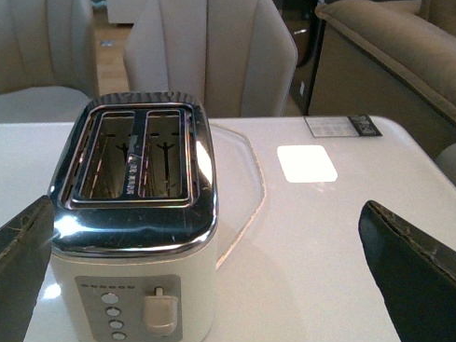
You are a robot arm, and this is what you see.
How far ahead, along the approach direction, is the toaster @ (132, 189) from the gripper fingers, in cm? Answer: 18.1 cm.
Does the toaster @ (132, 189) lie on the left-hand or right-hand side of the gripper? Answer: Left.
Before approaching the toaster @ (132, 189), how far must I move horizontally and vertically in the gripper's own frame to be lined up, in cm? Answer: Left by 4.6 cm; down by 14.2 cm.
